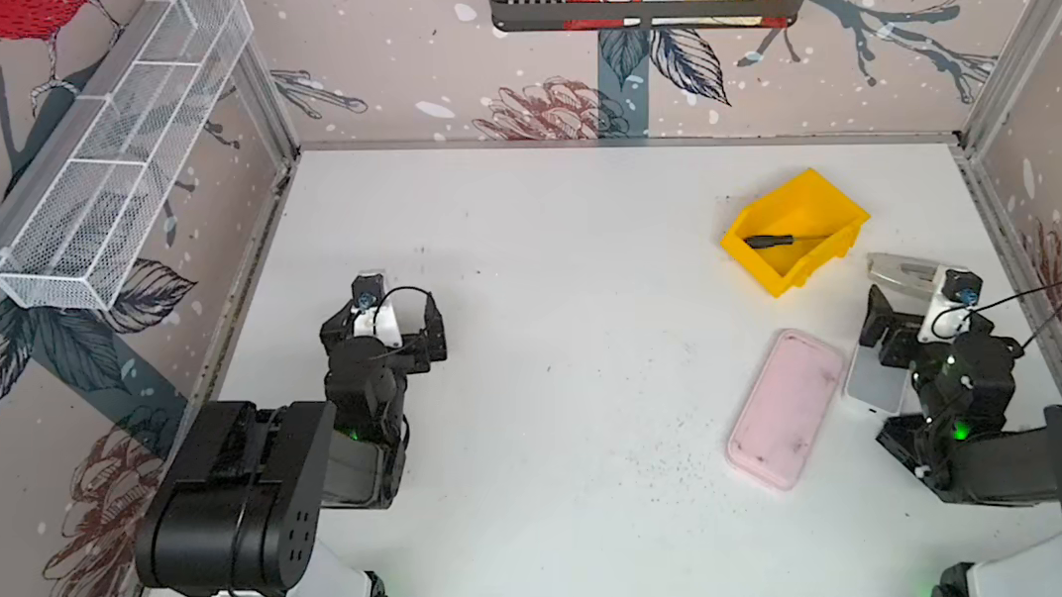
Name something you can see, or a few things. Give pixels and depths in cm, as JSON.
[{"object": "white wire mesh shelf", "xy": [78, 249], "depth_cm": 70.8}]
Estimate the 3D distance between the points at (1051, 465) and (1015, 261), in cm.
70.8
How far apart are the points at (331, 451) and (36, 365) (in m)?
0.425
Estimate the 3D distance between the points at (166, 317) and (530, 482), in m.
0.528
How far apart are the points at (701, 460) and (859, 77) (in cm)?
68.4
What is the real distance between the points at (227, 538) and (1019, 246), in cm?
115.6
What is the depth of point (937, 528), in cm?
84.8
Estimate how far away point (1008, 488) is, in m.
0.616
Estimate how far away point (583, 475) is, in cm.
87.6
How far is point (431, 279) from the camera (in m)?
1.062
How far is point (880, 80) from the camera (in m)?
1.192
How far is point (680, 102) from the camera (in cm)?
122.6
